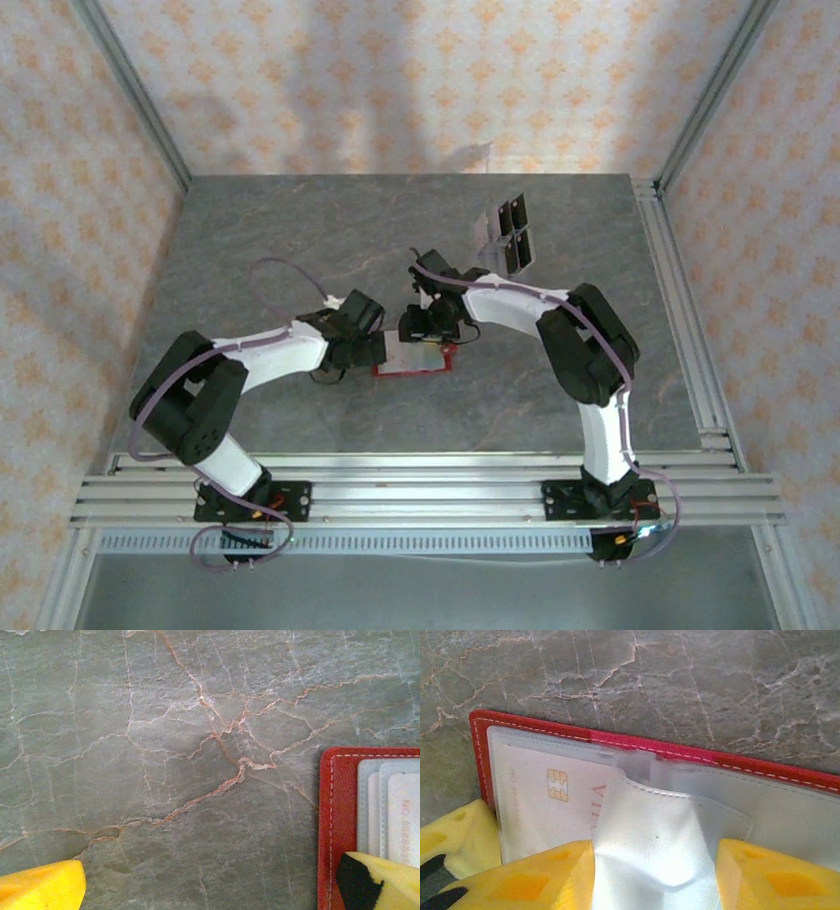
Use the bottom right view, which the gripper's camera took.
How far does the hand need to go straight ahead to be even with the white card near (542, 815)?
1.0 in
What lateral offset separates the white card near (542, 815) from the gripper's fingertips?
Left 1.7 in
